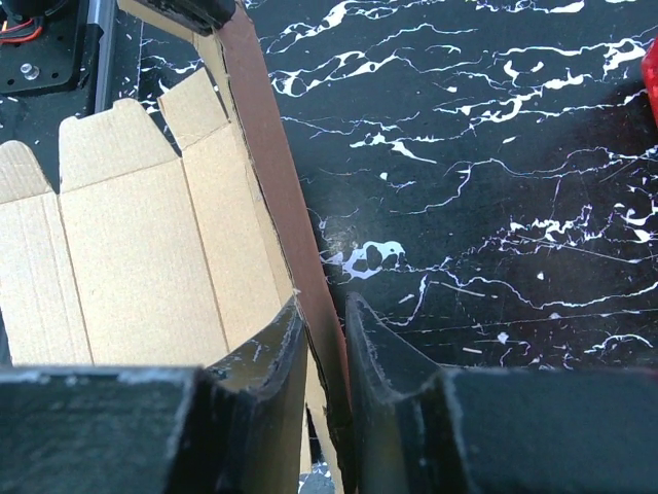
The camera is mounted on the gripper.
Q: How far away from the viewer does pixel (77, 358) sit, in cm?
A: 26.8
Q: Depth reading at pixel (77, 109), in cm?
A: 33.6
Q: distance from camera to pixel (422, 232), in cm?
A: 27.9
